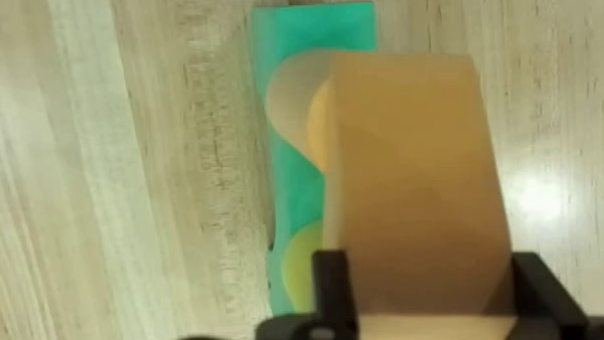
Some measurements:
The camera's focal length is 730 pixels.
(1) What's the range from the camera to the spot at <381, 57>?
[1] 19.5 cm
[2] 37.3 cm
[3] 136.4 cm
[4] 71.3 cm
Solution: [1] 19.5 cm
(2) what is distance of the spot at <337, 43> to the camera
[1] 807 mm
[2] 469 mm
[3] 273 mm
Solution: [3] 273 mm
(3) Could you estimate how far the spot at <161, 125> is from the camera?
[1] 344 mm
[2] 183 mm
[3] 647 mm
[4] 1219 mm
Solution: [1] 344 mm
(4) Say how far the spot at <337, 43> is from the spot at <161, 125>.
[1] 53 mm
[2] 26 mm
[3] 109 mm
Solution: [3] 109 mm
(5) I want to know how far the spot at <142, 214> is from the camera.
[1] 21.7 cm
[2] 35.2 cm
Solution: [2] 35.2 cm
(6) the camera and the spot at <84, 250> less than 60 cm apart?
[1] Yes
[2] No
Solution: [1] Yes
